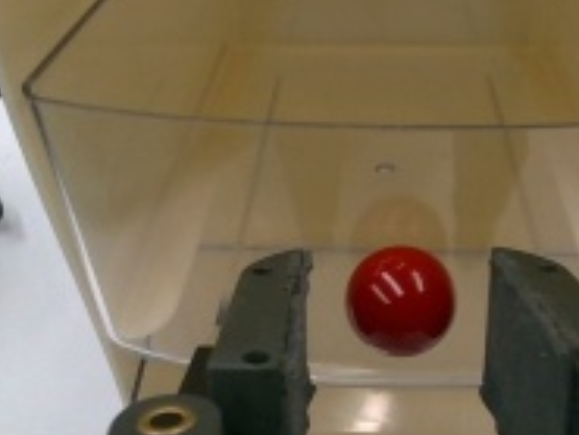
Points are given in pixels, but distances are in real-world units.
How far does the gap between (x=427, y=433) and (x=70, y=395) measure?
0.140 meters

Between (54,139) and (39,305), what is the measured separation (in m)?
0.216

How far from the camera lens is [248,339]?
0.254ft

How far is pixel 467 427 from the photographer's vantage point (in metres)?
0.230

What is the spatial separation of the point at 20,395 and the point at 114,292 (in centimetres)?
15.9

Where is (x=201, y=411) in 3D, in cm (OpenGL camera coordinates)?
(-0.9, -2.0, -6.9)

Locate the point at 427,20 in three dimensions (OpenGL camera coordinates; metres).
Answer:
(0.057, 0.081, -0.281)

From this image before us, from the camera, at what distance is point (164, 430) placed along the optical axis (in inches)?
2.66

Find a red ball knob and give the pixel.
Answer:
(402, 298)

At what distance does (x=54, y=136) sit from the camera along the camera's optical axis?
11.9 centimetres

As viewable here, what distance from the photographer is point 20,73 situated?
4.59 inches

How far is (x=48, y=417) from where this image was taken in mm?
263

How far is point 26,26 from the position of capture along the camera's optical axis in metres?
0.117

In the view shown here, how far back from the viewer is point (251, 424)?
7.3 centimetres

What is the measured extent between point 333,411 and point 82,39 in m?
0.154
